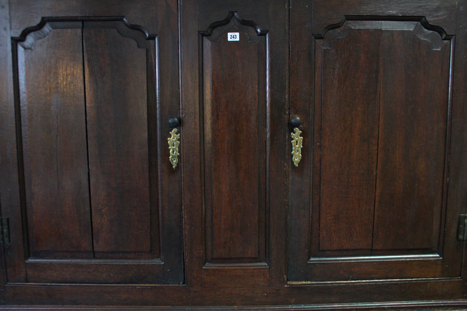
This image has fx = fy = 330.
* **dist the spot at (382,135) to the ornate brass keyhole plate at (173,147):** 21 inches
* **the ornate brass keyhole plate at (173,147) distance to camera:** 32 inches
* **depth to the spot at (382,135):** 33 inches
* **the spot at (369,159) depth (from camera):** 33 inches
